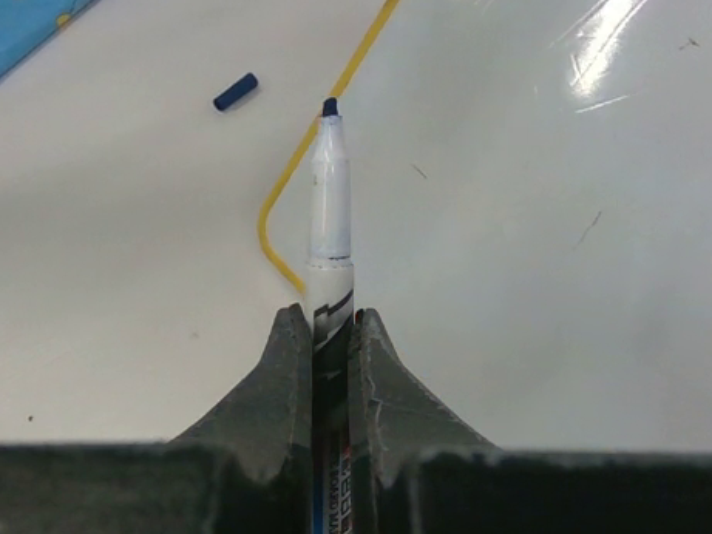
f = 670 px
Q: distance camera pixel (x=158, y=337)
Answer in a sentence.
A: In camera coordinates, pixel (x=158, y=337) has a depth of 411 millimeters.
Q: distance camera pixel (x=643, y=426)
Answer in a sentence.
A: In camera coordinates, pixel (x=643, y=426) has a depth of 316 millimeters.
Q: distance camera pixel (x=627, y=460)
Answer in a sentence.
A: In camera coordinates, pixel (x=627, y=460) has a depth of 34 millimeters.
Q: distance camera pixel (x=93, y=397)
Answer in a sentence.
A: In camera coordinates, pixel (x=93, y=397) has a depth of 388 millimeters.
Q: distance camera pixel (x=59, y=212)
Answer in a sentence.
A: In camera coordinates, pixel (x=59, y=212) has a depth of 448 millimeters.
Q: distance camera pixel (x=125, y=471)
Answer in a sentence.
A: In camera coordinates, pixel (x=125, y=471) has a depth of 33 millimeters.
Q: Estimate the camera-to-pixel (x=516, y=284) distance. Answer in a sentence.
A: Measured from the camera, pixel (x=516, y=284) is 337 millimeters away.
